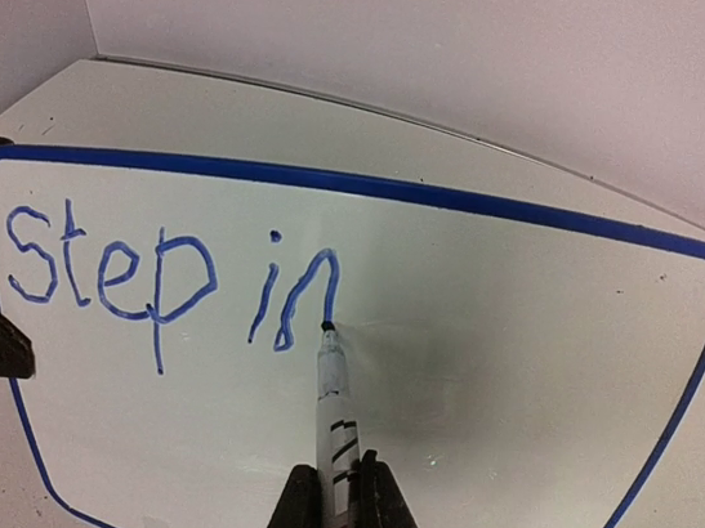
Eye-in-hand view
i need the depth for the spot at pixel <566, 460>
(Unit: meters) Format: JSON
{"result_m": 0.145}
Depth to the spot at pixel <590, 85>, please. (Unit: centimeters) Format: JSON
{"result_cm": 42.0}
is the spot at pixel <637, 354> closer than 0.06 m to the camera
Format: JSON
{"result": false}
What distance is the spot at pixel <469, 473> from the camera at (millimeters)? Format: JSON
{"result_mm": 150}
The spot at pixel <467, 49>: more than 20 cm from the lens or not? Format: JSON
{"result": true}
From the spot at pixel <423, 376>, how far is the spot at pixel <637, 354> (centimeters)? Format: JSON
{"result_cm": 7.6}
